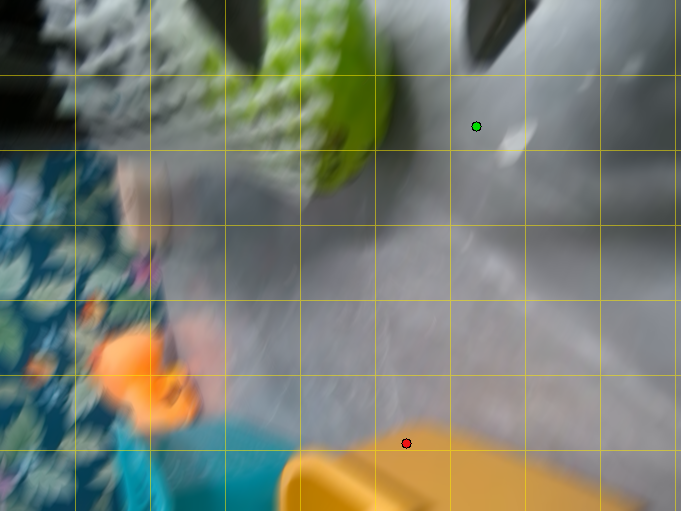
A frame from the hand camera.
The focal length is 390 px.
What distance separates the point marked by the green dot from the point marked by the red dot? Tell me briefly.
Just about 11.9 cm.
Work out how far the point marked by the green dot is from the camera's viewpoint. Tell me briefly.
Approximately 14.3 cm.
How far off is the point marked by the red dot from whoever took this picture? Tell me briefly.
Roughly 15.7 cm from the viewpoint.
